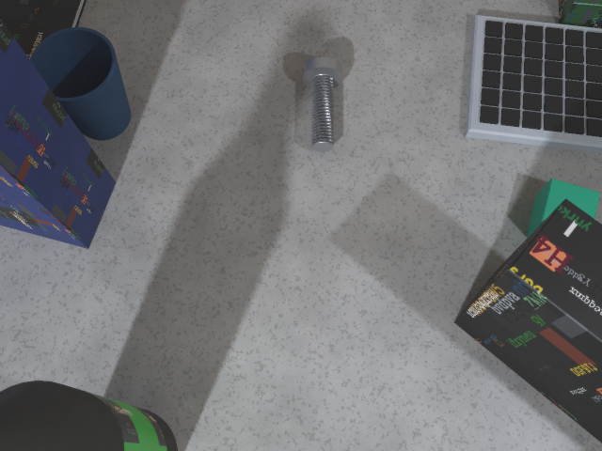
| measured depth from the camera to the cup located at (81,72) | 57 centimetres |
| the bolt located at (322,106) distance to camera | 57 centimetres |
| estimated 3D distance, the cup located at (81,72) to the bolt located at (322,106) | 22 centimetres |
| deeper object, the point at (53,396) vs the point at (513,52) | the point at (513,52) |
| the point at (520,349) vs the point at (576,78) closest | the point at (520,349) |
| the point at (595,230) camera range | 39 centimetres |
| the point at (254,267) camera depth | 54 centimetres |
